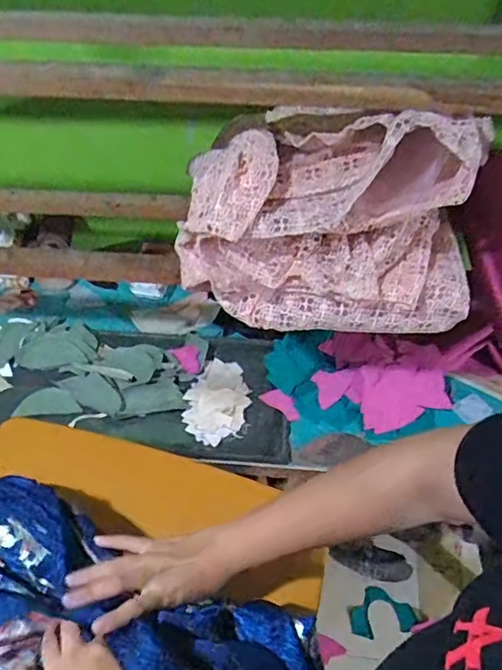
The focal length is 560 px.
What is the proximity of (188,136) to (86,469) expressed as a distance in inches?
20.90

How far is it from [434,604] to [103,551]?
3.319ft

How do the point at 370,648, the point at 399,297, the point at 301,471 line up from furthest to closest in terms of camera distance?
the point at 370,648 → the point at 301,471 → the point at 399,297

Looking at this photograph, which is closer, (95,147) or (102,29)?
(102,29)

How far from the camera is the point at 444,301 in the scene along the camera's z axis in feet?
2.122

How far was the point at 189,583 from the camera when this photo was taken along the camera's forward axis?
0.473 meters

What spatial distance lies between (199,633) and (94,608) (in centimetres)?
9.6

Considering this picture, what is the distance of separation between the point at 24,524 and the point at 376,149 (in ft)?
1.750

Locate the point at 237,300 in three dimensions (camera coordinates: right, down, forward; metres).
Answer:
(-0.016, -0.039, 0.671)

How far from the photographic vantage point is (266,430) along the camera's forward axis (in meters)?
0.859

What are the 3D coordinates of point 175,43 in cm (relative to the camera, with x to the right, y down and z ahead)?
(-8.9, -33.1, 68.7)

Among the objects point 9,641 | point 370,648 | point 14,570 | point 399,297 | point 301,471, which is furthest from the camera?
point 370,648

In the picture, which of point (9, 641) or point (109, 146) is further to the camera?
point (109, 146)

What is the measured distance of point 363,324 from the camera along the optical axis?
0.664 meters

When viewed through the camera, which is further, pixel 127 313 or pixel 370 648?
pixel 370 648

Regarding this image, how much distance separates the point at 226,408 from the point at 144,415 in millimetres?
128

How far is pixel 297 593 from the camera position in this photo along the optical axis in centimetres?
59.5

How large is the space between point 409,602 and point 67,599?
1.047 metres

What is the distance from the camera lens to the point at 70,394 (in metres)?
0.871

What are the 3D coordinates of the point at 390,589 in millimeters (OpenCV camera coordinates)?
(325, 592, 1269)

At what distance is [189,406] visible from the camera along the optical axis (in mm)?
870

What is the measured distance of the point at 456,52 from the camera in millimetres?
673

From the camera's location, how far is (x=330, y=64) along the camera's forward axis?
68.7cm
